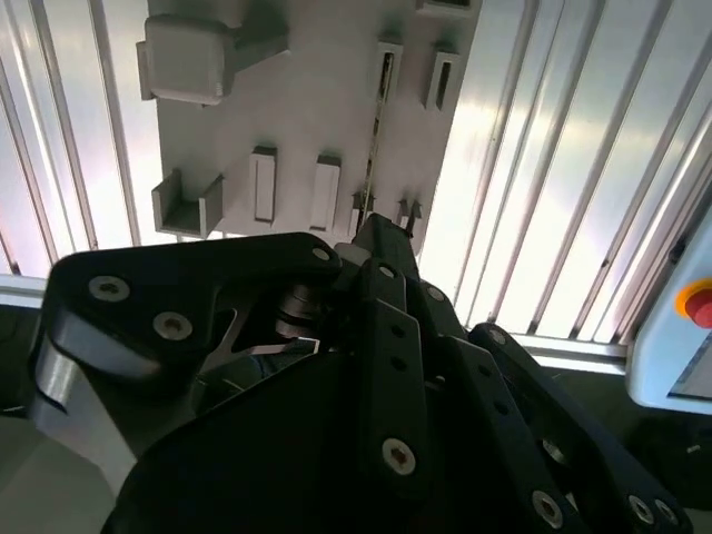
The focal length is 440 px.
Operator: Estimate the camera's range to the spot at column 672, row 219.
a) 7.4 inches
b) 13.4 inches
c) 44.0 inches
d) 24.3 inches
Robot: b
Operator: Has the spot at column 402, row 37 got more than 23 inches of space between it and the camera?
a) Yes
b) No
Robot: b
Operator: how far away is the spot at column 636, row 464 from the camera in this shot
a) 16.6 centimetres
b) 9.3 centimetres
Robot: b
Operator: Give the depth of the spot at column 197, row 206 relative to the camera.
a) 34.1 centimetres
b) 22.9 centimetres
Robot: a
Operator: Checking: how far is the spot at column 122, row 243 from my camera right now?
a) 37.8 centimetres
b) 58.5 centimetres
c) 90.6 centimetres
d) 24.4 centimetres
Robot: a
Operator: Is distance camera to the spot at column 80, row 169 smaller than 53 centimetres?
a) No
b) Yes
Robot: b
